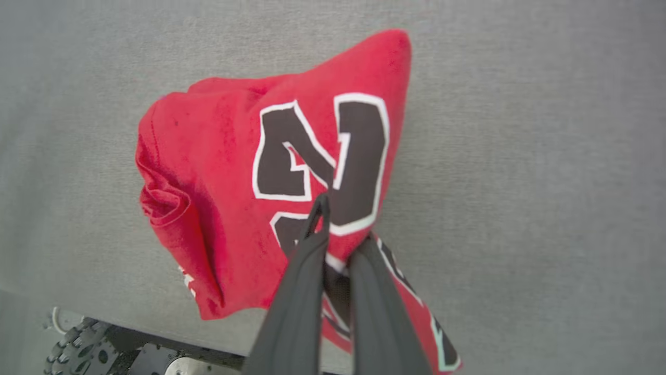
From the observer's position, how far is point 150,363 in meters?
0.44

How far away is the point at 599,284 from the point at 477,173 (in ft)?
0.37

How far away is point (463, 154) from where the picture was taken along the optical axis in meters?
0.19

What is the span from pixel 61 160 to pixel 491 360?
433 millimetres

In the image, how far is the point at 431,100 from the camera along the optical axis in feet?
0.63

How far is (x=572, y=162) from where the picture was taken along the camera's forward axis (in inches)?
6.87

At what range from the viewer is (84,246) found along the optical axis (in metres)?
0.24

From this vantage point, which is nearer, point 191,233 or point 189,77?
point 191,233

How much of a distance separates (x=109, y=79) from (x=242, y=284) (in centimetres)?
25.3

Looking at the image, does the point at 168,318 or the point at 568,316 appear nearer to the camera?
the point at 568,316

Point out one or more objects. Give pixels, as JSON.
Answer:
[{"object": "black number", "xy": [317, 155]}]

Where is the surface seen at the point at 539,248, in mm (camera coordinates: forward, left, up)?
(174, -145, -45)

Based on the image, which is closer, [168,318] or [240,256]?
[240,256]

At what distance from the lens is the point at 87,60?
0.27m

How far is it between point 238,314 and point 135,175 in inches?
6.29

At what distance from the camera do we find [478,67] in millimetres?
191

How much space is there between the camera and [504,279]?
17.7cm

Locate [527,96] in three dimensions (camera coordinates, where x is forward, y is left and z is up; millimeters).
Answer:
(183, -144, 65)
